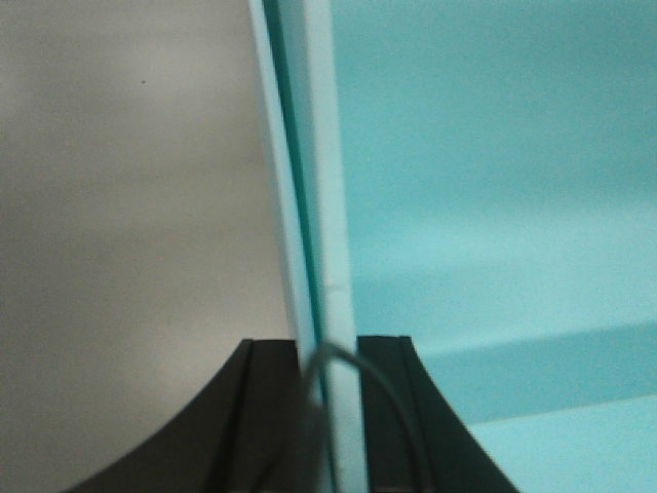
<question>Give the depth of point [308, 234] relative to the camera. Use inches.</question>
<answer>~3.7 inches</answer>
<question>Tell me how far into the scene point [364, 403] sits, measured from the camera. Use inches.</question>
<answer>~3.2 inches</answer>
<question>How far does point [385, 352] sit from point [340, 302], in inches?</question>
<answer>~0.7 inches</answer>
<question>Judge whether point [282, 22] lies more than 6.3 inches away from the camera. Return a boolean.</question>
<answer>False</answer>
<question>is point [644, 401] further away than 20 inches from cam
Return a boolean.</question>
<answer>False</answer>
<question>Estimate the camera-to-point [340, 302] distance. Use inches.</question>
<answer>~3.4 inches</answer>
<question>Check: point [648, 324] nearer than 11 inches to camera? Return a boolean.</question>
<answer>True</answer>
